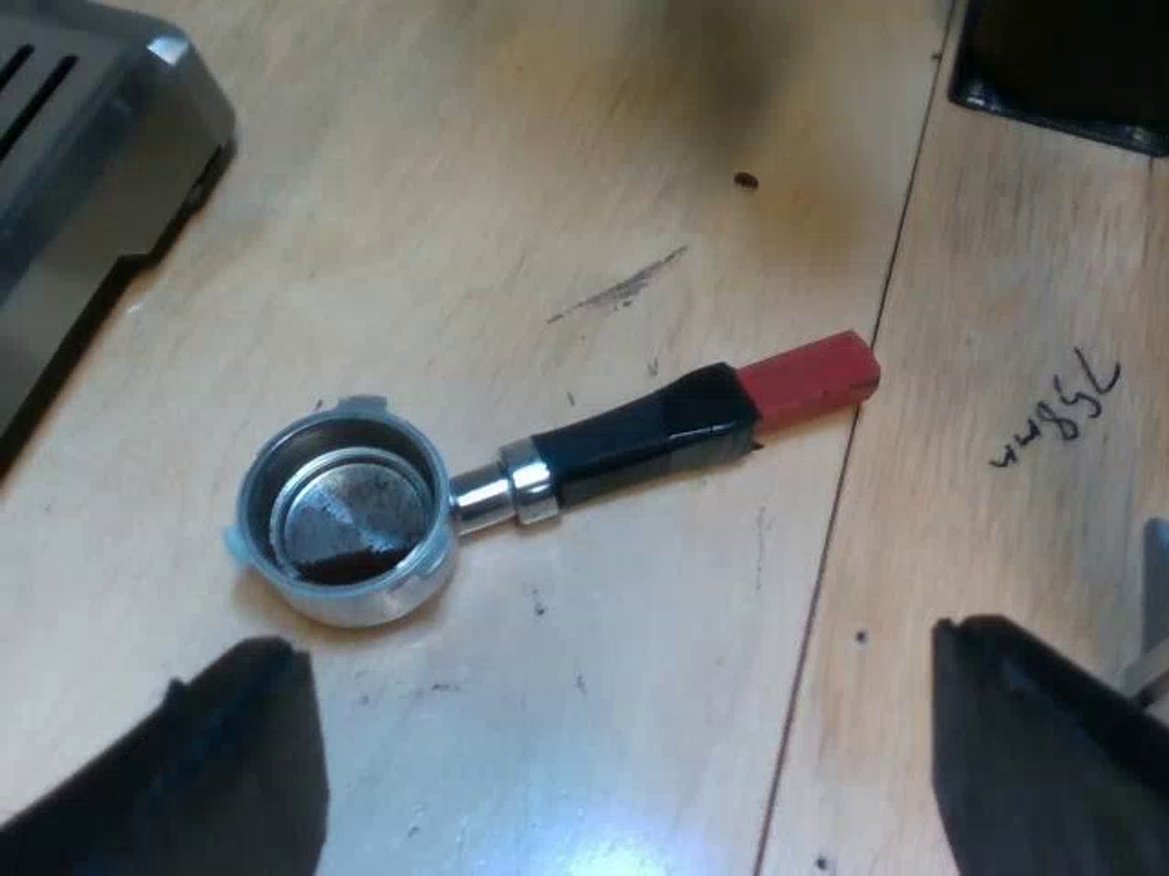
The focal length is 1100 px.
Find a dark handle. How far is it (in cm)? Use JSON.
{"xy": [691, 424], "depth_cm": 35.1}
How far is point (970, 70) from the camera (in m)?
0.480
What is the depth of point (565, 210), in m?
0.429
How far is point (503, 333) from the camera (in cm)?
39.7
